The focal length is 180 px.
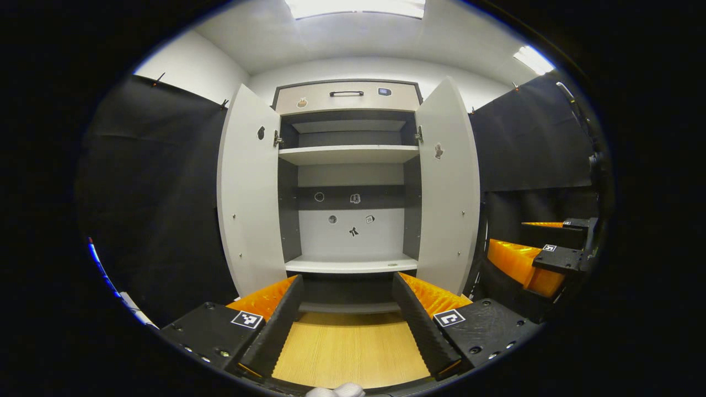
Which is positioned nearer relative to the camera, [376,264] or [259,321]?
[259,321]

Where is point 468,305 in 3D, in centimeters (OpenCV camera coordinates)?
(7.3, 7.3, 7.1)

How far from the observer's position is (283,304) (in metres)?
0.100

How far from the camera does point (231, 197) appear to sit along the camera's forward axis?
339 millimetres

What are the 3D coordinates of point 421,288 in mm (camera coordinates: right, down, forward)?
(58, 81, 120)

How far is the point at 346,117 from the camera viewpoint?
0.554m

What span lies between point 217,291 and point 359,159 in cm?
117.6

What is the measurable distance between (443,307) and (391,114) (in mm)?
607

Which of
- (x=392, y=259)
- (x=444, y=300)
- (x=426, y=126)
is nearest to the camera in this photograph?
(x=444, y=300)

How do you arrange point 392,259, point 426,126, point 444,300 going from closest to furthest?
1. point 444,300
2. point 426,126
3. point 392,259

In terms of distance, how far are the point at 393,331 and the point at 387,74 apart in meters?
1.862

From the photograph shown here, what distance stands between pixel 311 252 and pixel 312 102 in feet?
2.317

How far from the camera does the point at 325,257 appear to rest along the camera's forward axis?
2.389 feet

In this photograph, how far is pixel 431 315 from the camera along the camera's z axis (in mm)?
79

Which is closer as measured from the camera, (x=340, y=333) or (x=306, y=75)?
(x=340, y=333)

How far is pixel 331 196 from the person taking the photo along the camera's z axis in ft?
2.529

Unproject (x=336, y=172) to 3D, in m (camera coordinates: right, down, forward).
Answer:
(-0.063, -0.140, 0.763)

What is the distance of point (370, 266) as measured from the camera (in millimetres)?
585

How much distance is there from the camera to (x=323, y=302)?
61.1 centimetres

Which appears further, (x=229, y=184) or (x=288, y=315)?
(x=229, y=184)

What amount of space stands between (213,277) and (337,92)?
1228 mm

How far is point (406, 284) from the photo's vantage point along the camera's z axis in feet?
0.430

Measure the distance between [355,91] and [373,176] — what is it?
41.6 cm
